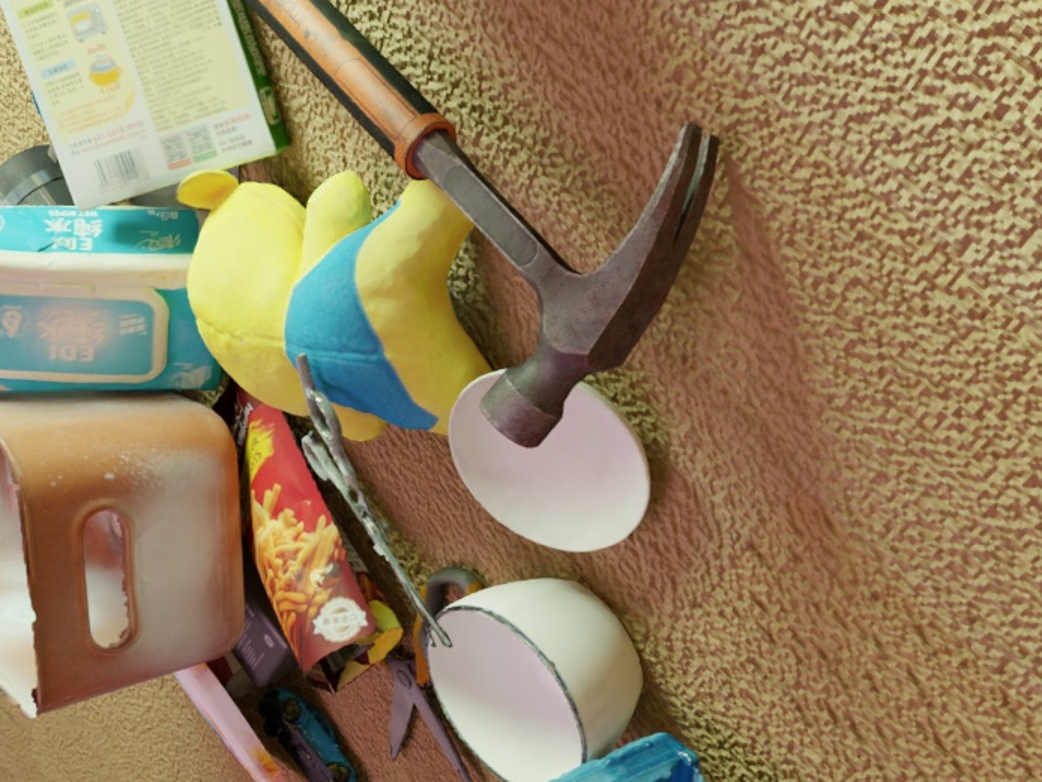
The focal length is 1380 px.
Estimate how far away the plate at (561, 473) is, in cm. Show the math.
Opposite edges: (452, 460), (647, 460)
Real size across the view ≈ 9.3 cm
Size in pixels = 647 - 452 = 195 px
Depth = focal length · real size / size in pixels = 1380 · 9.3 / 195 = 65.8 cm
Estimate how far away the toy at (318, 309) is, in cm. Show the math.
Opposite edges: (189, 305), (454, 305)
Real size across the view ≈ 14.0 cm
Size in pixels = 454 - 189 = 265 px
Depth = focal length · real size / size in pixels = 1380 · 14.0 / 265 = 72.9 cm
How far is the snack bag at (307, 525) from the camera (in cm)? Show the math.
Opposite edges: (243, 392), (239, 697)
Real size across the view ≈ 19.4 cm
Size in pixels = √((243 - 239)² + (697 - 392)²) = 305 px
Depth = focal length · real size / size in pixels = 1380 · 19.4 / 305 = 87.8 cm
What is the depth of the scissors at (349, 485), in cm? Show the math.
Opposite edges: (297, 356), (442, 646)
Real size across the view ≈ 16.5 cm
Size in pixels = √((442 - 297)² + (646 - 356)²) = 324 px
Depth = focal length · real size / size in pixels = 1380 · 16.5 / 324 = 70.3 cm
